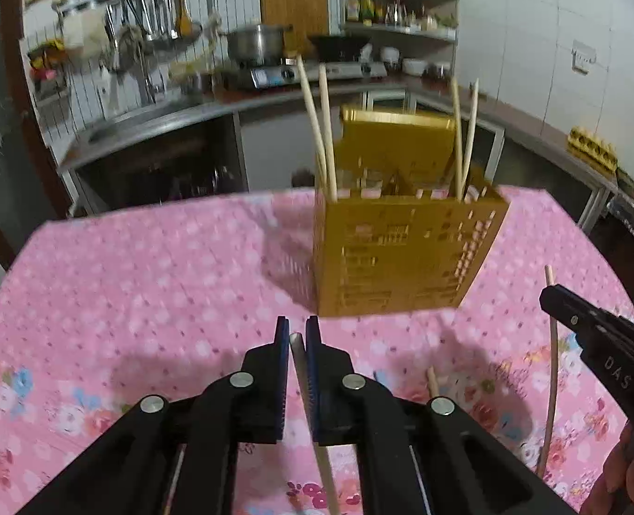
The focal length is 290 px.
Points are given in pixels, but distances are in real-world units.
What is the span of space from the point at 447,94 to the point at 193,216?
1.339 metres

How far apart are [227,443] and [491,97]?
195.7 cm

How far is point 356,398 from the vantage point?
0.221 feet

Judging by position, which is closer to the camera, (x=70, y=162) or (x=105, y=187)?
(x=70, y=162)

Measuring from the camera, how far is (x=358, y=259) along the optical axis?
0.215 m

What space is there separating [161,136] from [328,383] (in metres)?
1.004

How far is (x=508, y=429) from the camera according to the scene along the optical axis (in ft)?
0.585

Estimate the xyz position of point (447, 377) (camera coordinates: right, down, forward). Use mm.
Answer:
(117, 106, 220)

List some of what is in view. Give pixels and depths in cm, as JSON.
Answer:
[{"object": "pink table", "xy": [157, 284], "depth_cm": 27.9}, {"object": "yellow holder", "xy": [404, 257], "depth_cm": 21.7}]

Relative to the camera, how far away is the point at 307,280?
0.296 metres

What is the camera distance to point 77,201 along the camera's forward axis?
1036 millimetres

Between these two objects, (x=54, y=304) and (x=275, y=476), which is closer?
(x=275, y=476)

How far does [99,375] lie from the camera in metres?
0.195

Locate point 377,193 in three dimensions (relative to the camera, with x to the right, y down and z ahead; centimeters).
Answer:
(5.8, -6.0, 26.3)

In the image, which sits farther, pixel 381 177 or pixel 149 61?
pixel 149 61

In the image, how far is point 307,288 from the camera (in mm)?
288

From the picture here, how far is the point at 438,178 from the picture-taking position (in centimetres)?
25.6

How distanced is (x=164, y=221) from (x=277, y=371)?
1.156 feet
